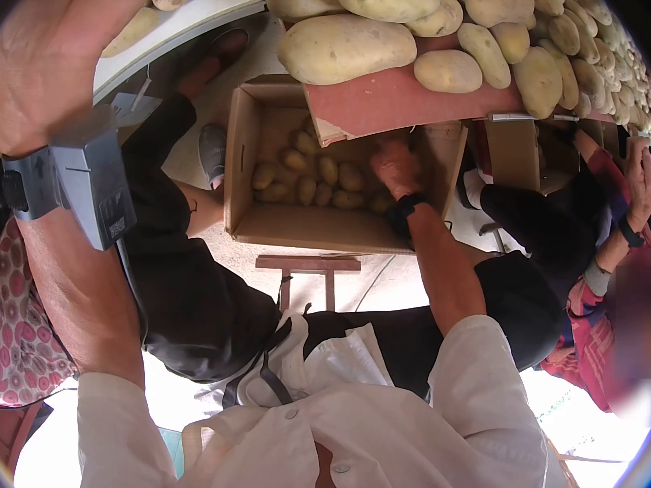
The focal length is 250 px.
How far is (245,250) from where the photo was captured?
0.707m

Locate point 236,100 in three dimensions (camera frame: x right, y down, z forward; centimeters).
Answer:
(-13.8, -23.0, 33.0)

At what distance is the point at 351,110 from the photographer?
0.210m

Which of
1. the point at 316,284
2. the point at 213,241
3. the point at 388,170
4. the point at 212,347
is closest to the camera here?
the point at 212,347

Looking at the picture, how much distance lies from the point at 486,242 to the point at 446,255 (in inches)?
23.13

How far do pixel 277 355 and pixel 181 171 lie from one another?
0.554m

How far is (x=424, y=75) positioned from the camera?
0.177 metres

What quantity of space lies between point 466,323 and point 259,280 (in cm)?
62.3

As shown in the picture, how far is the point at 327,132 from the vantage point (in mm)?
216

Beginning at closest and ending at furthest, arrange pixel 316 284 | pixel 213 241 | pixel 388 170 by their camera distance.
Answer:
pixel 388 170 → pixel 213 241 → pixel 316 284

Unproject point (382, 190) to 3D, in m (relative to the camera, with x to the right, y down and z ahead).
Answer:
(0.141, -0.132, 0.599)

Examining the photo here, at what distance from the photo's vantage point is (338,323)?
1.350ft

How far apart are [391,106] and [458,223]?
666mm

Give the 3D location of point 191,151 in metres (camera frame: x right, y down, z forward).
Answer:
(-0.358, -0.253, 0.570)

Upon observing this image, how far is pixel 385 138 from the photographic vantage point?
46.8 cm

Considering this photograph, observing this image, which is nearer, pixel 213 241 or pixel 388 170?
pixel 388 170

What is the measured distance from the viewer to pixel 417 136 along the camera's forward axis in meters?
0.544

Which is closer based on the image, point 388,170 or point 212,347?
point 212,347

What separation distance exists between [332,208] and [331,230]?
132mm

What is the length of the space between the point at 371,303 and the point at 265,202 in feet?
1.437

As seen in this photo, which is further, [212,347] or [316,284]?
[316,284]

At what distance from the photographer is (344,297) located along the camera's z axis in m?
0.815

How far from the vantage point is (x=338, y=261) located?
72.4cm
